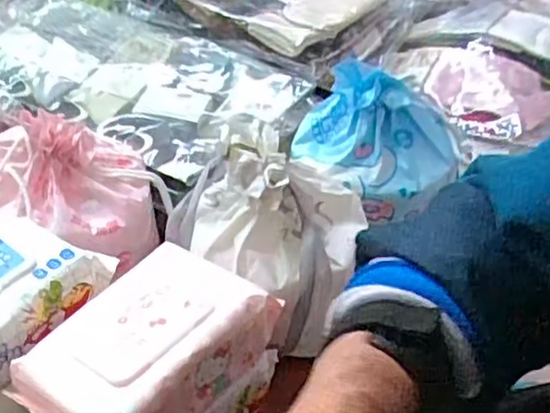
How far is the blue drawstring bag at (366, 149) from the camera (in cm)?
61.2
